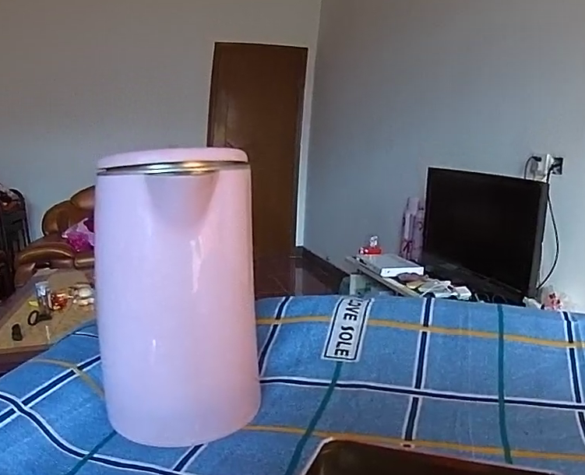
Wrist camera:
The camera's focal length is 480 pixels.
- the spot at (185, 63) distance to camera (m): 4.11
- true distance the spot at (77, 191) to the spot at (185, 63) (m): 1.44
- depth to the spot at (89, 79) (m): 3.84
